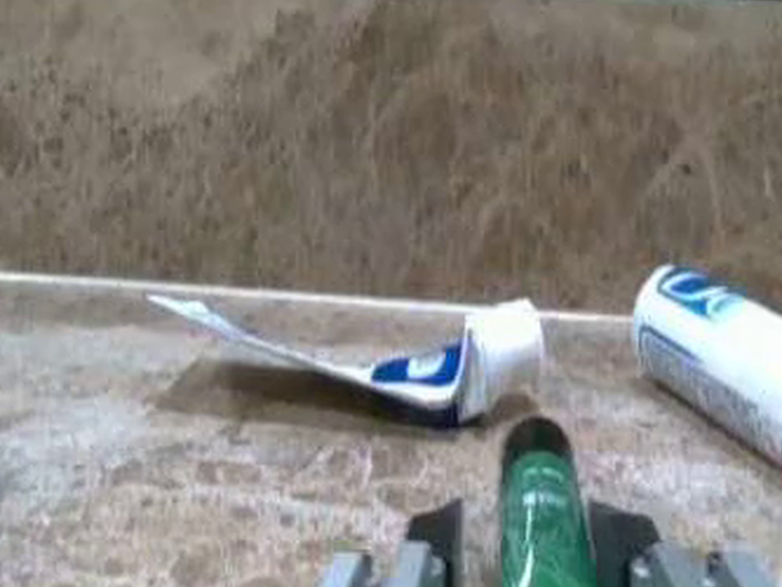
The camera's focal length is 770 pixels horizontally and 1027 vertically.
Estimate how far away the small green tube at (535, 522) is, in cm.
21.2
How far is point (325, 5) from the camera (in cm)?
36.6
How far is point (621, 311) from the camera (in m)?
0.390
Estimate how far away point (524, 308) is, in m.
0.300
